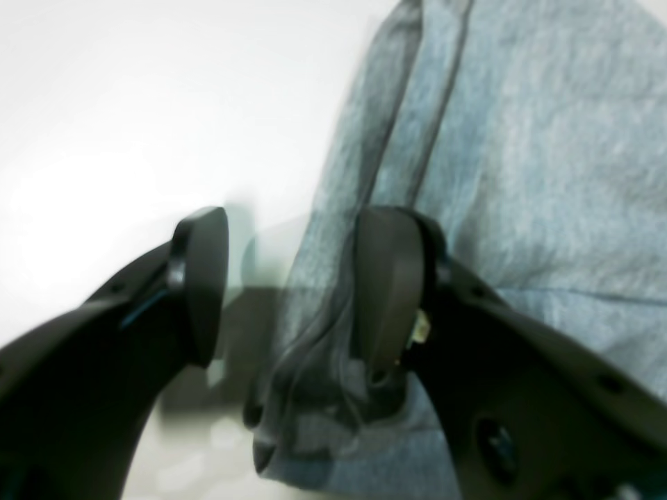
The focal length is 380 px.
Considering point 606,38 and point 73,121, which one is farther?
point 606,38

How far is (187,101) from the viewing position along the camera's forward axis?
0.374 ft

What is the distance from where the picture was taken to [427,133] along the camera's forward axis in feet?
0.41

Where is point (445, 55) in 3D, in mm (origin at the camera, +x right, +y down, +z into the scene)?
(37, -65, 130)

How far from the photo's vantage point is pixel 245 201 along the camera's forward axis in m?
0.12

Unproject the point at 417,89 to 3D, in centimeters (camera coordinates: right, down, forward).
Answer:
(2.8, -5.3, 12.8)

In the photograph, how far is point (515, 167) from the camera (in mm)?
132

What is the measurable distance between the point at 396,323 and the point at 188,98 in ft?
0.30

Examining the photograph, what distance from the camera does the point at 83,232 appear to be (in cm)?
11.1

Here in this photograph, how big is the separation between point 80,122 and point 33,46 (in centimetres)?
2.3

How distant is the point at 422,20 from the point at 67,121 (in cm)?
11.6

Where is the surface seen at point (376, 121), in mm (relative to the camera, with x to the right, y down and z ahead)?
(14, -42, 126)

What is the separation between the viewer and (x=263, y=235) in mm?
125

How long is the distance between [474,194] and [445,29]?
0.06m

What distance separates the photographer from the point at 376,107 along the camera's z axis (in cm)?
12.7

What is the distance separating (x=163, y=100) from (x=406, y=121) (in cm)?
7.7

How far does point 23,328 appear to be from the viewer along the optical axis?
11.0 cm

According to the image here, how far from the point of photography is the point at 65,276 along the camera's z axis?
11.1 cm

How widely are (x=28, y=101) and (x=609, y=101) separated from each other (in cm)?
19.9
